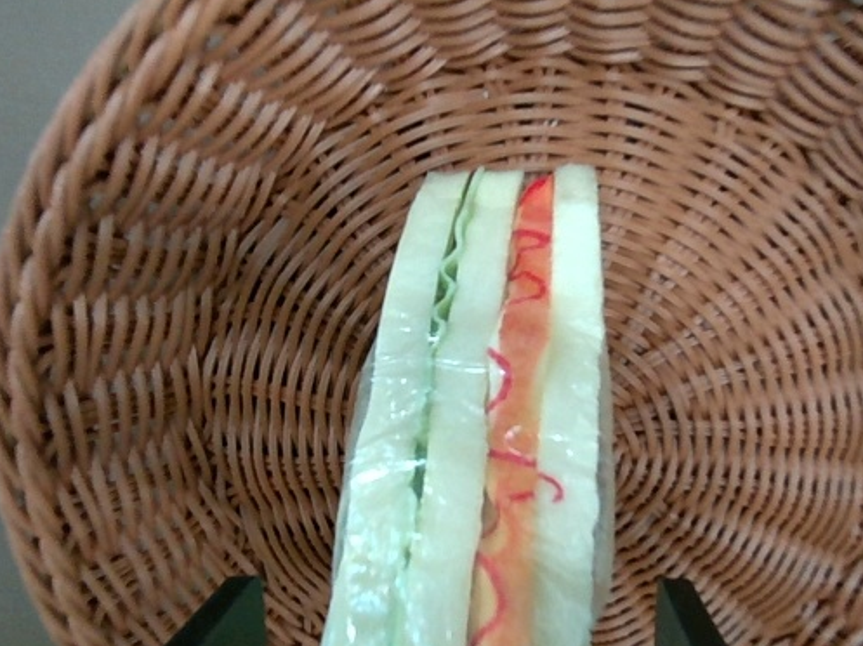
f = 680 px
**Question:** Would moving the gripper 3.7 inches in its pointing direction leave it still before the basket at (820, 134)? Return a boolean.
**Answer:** false

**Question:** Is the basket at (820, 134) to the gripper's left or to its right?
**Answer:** right

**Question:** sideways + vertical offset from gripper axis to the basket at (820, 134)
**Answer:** right: 3.8 inches, then up: 4.4 inches

